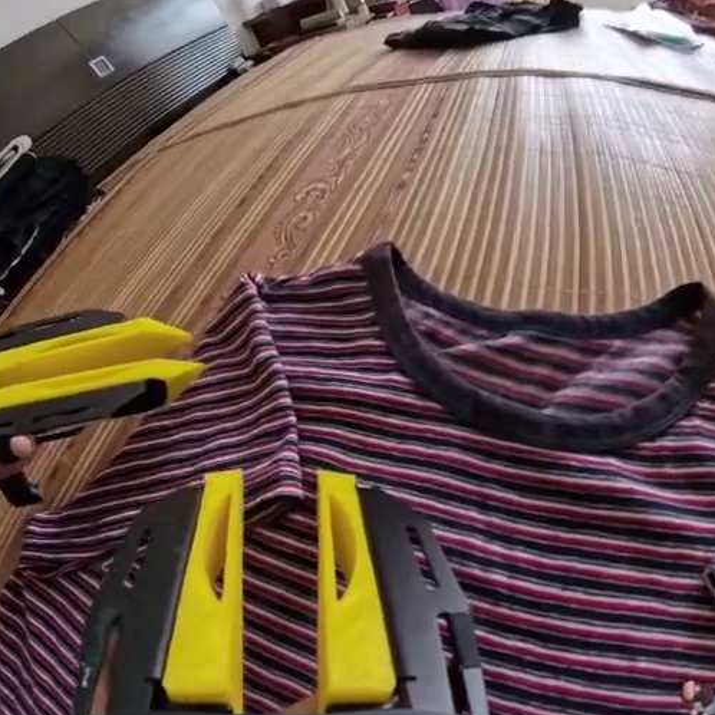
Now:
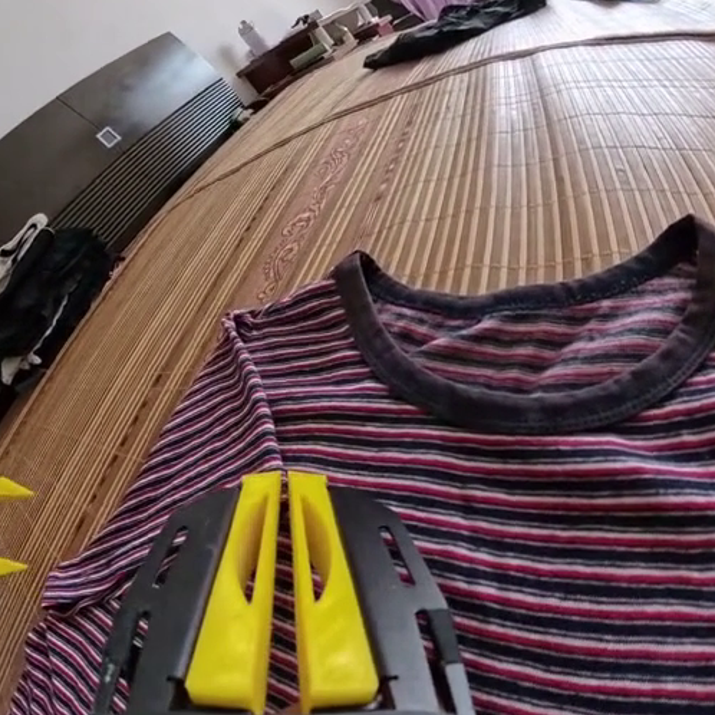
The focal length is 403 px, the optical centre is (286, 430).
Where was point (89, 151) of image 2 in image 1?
[79, 78]
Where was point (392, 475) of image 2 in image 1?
[413, 467]
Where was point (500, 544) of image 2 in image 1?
[510, 539]
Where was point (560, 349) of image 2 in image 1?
[573, 375]
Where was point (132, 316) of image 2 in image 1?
[115, 258]
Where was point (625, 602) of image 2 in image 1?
[611, 595]
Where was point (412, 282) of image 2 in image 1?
[437, 281]
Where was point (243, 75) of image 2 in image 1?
[249, 25]
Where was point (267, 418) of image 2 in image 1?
[285, 393]
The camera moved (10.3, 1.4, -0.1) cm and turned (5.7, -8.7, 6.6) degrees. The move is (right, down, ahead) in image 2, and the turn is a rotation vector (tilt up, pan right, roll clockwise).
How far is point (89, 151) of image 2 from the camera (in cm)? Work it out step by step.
Same point in image 1: (79, 78)
Lens distortion: too large to triangulate
Depth by eye: about 249.4 cm
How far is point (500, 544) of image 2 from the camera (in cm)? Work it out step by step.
Same point in image 1: (510, 539)
Lens distortion: too large to triangulate
Depth by eye: about 30.8 cm
